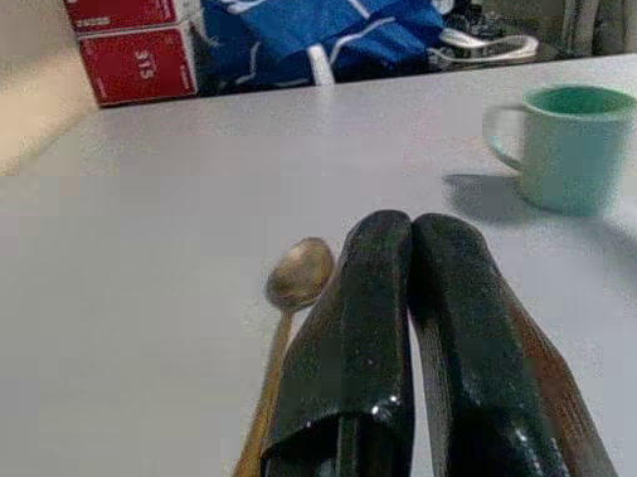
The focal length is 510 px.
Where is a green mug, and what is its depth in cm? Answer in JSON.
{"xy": [578, 126], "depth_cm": 35.6}
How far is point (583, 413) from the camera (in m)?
0.062
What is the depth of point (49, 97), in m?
0.642
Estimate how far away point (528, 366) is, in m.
0.062
